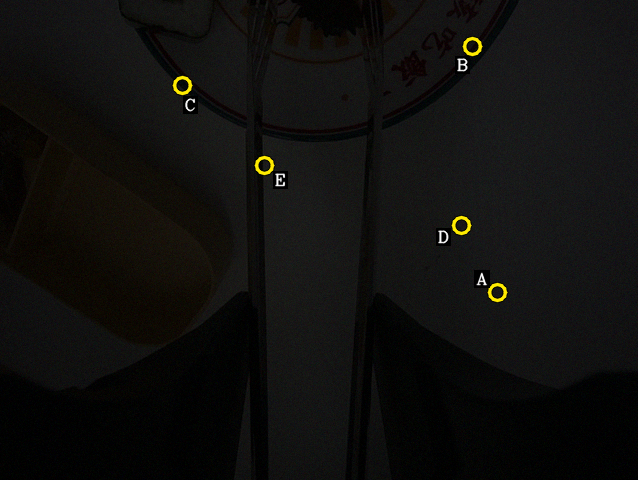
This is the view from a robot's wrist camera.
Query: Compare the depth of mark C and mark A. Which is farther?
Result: Mark A is further.
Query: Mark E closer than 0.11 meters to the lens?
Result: No.
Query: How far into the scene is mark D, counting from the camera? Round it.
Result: Somewhere near 0.26 meters.
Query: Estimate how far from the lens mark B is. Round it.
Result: It's about 0.20 meters away.
